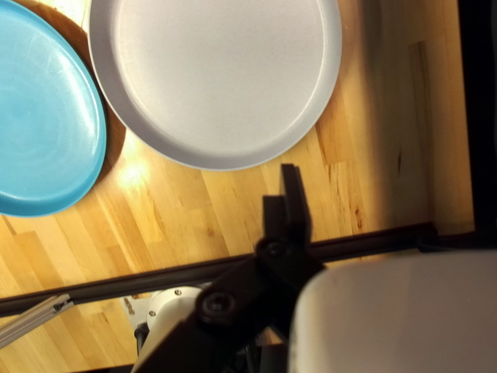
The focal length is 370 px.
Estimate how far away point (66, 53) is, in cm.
39.3
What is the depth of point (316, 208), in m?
0.440
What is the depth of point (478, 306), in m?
0.067
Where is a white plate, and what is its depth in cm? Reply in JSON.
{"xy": [218, 67], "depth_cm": 38.5}
